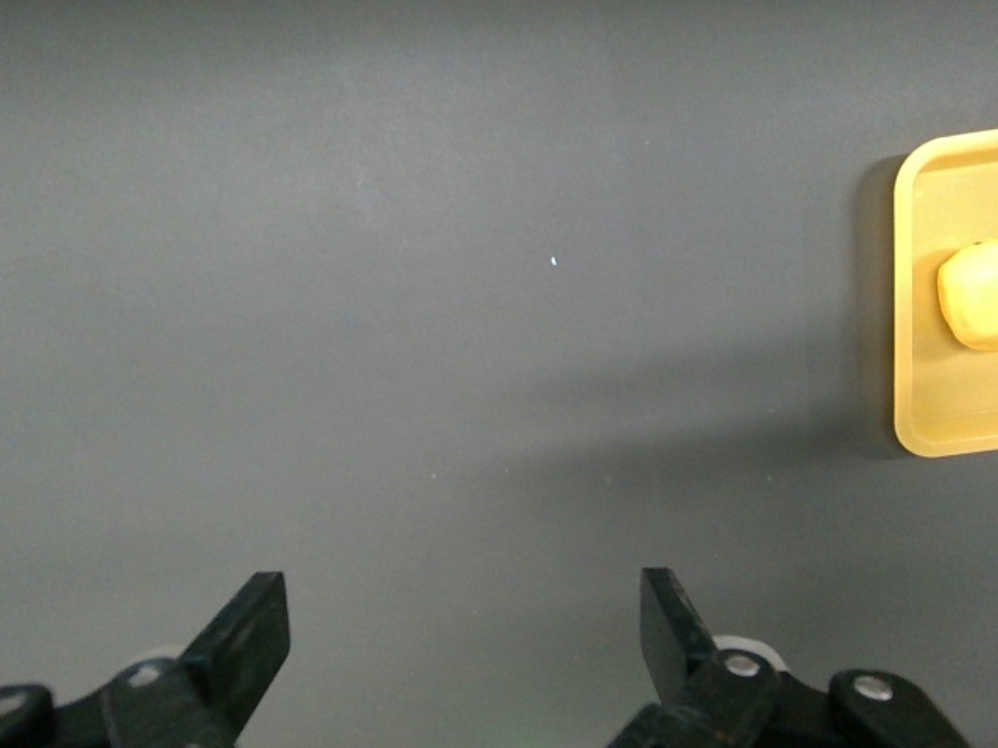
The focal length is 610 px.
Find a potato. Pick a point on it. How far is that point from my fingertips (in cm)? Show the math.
Where the fingertips would meet: pixel (465, 608), depth ≈ 16.4 cm
Potato: pixel (970, 292), depth ≈ 47.7 cm
Forward = object depth - fingertip depth = 47.7 - 16.4 = 31.3 cm
Right of the fingertips ≈ 38.2 cm
Down from the fingertips ≈ -13.3 cm
Total distance = √(forward² + right² + down²) = √(31.3² + 38.2² + (-13.3)²) = 51.1 cm
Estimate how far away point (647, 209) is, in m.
0.50
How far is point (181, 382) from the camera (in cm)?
54.0
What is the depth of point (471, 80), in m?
0.48
